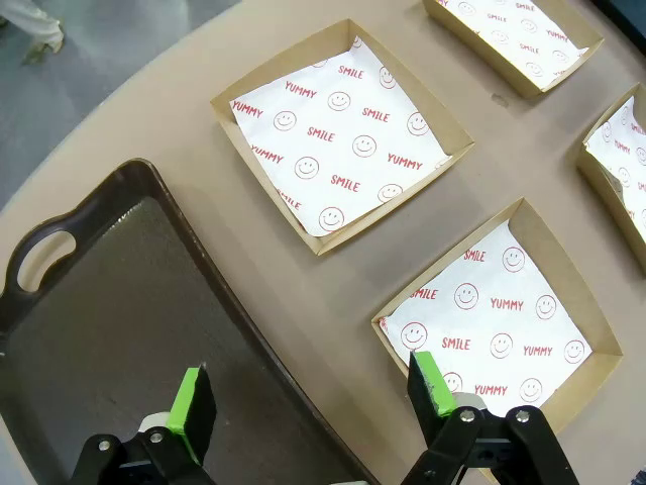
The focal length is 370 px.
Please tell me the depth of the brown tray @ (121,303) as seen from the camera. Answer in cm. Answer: I'd say 26.0 cm.
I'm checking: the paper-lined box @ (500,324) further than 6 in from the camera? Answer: yes
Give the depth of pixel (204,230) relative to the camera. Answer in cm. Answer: Around 26.8 cm.
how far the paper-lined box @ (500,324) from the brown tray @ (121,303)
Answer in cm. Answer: Approximately 28.6 cm.
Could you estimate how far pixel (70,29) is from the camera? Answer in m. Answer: 1.430 m or so.
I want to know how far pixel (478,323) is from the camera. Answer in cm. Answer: Approximately 23.6 cm.
